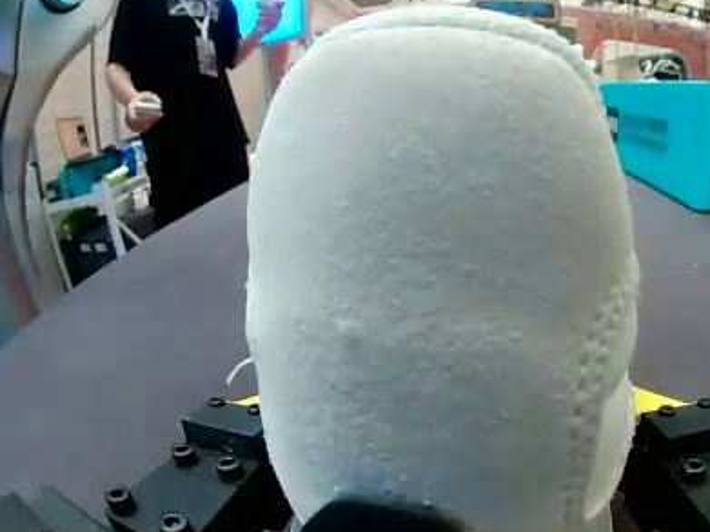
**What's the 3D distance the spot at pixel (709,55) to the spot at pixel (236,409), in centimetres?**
about 721.7cm

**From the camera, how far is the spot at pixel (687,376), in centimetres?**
about 11.4cm

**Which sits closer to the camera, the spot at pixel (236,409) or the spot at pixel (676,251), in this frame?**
the spot at pixel (236,409)

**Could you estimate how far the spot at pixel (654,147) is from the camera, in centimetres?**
about 34.5cm

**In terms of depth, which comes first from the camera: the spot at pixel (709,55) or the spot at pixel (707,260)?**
the spot at pixel (707,260)

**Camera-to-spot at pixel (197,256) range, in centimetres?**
about 35.4cm

